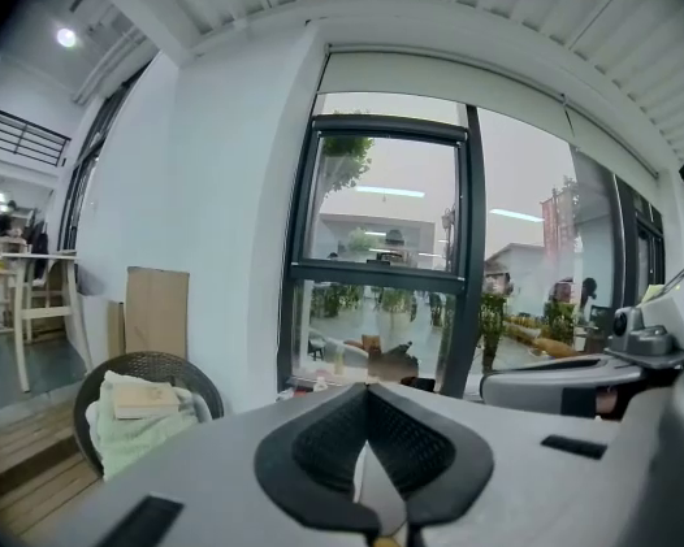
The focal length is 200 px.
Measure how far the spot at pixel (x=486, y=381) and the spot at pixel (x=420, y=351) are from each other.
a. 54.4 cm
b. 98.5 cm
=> b
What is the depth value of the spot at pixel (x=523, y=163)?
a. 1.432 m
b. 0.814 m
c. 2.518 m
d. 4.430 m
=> b
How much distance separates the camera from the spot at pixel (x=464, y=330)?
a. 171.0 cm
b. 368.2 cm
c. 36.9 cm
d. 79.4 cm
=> d
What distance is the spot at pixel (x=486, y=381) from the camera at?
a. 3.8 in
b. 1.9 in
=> a
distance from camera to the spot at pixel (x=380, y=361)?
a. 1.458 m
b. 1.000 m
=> b
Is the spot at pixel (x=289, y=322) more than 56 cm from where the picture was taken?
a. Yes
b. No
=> a
